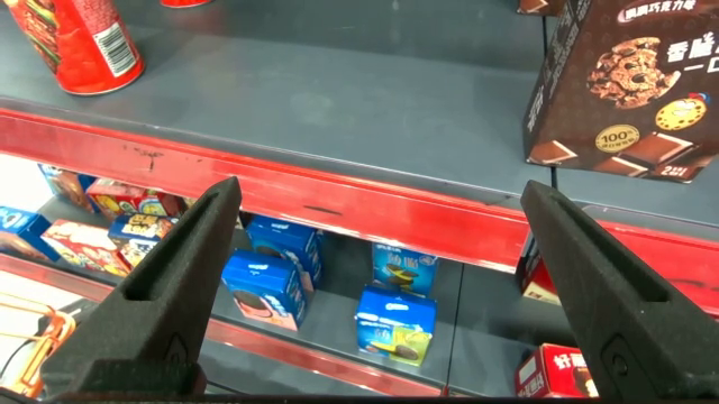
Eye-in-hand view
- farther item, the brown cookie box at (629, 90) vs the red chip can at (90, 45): red chip can
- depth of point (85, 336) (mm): 66
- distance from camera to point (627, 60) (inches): 6.5
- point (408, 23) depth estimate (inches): 14.3
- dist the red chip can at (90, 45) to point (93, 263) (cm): 48.5
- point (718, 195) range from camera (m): 0.201
